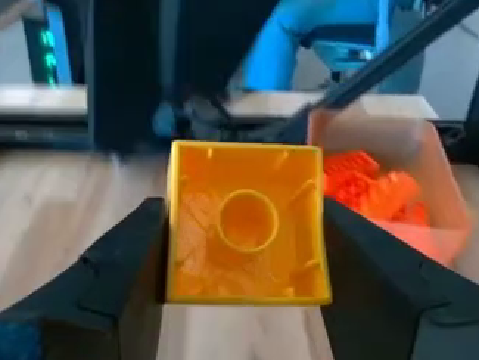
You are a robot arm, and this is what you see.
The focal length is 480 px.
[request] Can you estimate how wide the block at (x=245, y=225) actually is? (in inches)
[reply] 1.2 inches
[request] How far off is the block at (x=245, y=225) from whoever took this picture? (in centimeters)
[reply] 9.7 centimeters
